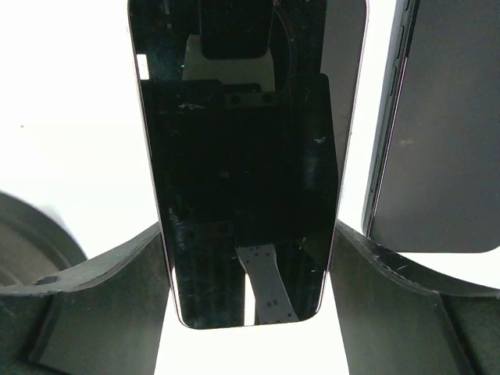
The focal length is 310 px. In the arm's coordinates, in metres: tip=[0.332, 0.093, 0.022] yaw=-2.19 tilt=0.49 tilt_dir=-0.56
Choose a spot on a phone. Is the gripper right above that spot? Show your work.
Phone: pixel (433, 202)
Spot straight below the gripper: (251, 217)
Gap right in the picture ~ 0.089 m
Gap up in the picture ~ 0.009 m
Picture right, in the arm's axes = (cos(yaw), sin(yaw)) = (cos(-2.19), sin(-2.19)) = (-0.580, -0.814)
Picture up, in the arm's axes = (-sin(yaw), cos(yaw)) = (0.814, -0.580)
Move = gap right * picture right + gap up * picture up = 0.089 * (-0.580, -0.814) + 0.009 * (0.814, -0.580) = (-0.044, -0.078) m
Goal = tip + move = (0.332, 0.093) + (-0.044, -0.078) = (0.288, 0.015) m
Distance to move = sqrt((-0.044)**2 + (-0.078)**2) = 0.090 m
Lined up (within 0.02 m)? 0.090 >= 0.02, so no
